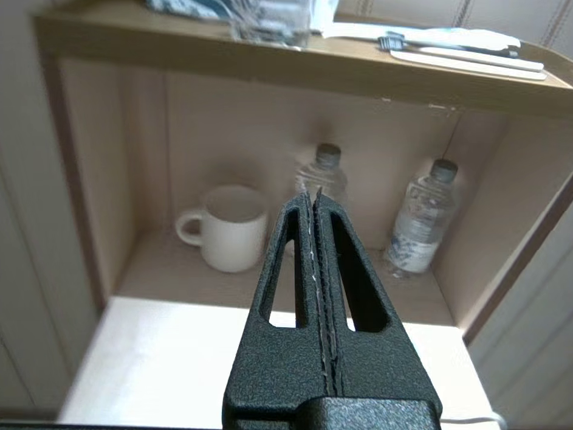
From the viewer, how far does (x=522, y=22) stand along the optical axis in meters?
0.43

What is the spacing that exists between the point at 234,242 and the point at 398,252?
0.716 ft

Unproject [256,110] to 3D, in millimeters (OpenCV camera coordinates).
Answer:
(-35, -122, 460)

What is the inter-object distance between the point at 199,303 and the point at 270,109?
23.7 cm

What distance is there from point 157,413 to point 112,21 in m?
0.32

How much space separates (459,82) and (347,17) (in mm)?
155

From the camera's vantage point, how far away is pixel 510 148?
17.00 inches

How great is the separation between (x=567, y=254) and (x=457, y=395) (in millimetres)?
415

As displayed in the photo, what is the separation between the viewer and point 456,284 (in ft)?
1.62

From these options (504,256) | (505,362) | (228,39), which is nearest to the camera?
(228,39)

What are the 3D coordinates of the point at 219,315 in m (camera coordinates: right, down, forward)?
(-0.076, 0.112, 0.435)

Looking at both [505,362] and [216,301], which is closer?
[216,301]

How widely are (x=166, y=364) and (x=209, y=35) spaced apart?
299mm

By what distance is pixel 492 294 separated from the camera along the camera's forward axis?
0.43 meters

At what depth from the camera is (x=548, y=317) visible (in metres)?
0.79

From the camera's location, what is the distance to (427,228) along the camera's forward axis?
49.7 centimetres

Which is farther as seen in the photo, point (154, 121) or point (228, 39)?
point (154, 121)

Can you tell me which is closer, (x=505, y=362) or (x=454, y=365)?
(x=454, y=365)

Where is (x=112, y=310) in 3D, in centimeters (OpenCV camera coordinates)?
(-18.7, 10.2, 41.5)

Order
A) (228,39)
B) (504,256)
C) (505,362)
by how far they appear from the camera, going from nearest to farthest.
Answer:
(228,39) < (504,256) < (505,362)

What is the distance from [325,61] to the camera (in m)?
0.27

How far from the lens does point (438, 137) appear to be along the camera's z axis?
498mm

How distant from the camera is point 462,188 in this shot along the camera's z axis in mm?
500
